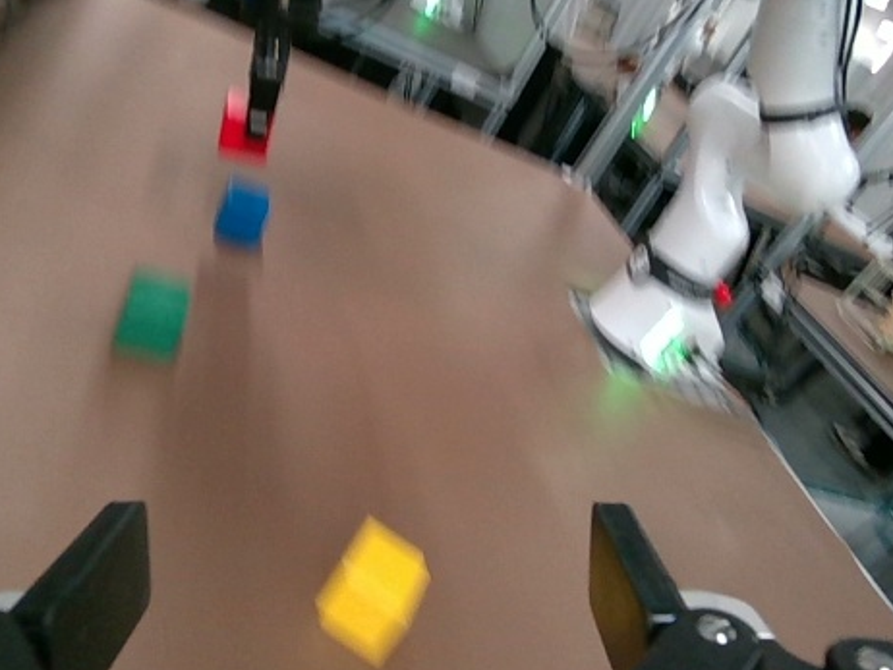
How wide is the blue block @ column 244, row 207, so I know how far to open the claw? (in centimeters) That'd be about 5.1 centimeters.
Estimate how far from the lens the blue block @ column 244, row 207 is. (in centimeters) Around 84.0 centimeters.
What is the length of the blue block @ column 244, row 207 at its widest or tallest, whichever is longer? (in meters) I make the blue block @ column 244, row 207 about 0.073 meters.
